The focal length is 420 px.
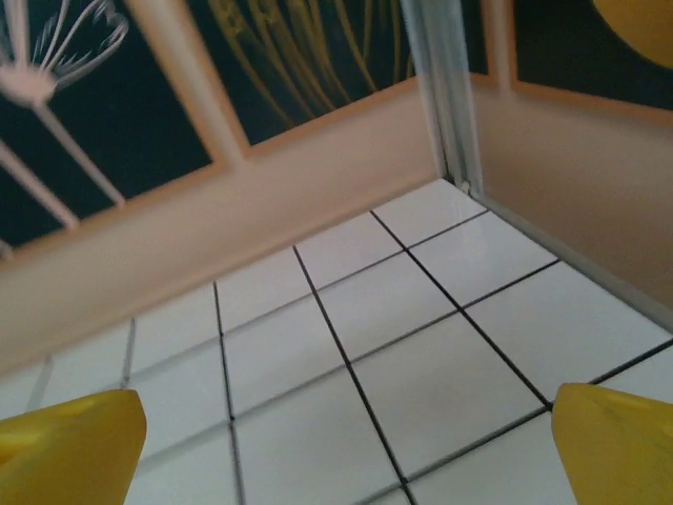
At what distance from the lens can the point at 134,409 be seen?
0.09m

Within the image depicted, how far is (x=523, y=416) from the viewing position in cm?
25.3

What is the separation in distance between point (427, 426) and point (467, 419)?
2.6 cm

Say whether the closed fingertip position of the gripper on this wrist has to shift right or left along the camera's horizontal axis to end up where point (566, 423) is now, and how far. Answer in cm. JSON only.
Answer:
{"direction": "right", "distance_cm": 4.7}

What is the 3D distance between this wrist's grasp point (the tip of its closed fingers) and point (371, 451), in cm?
19.6

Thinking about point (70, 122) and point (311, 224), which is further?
point (311, 224)

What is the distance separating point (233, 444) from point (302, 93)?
34.7 cm

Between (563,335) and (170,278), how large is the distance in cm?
41.5

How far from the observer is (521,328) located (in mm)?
302

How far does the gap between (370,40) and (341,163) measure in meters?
0.14

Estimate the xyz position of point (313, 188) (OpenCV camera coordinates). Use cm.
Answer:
(-2.7, -8.2, 49.9)

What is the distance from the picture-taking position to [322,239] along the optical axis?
47.3 cm

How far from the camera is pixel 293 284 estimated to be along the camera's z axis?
1.402ft

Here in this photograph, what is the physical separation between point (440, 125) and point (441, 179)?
0.212 feet

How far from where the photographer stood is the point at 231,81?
421mm

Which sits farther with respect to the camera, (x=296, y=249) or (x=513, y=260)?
(x=296, y=249)

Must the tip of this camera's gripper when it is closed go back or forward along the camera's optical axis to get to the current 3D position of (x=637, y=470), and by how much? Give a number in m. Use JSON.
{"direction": "back", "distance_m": 0.025}

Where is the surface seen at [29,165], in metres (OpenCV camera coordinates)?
(-0.300, -0.089, 0.403)

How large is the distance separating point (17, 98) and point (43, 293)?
20.8cm

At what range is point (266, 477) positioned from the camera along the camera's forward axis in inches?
10.81

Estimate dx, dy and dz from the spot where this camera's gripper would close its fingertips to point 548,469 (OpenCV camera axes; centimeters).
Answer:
(11.5, 8.3, 13.4)

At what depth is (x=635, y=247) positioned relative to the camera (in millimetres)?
314

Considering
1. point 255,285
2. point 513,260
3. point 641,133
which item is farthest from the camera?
point 255,285

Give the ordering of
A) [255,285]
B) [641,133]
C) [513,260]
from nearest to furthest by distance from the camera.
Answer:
[641,133] < [513,260] < [255,285]

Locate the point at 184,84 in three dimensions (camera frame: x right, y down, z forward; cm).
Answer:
(-15.1, -17.1, 41.0)

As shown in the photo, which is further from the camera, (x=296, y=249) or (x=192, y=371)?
(x=296, y=249)

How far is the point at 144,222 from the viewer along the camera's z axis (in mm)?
459
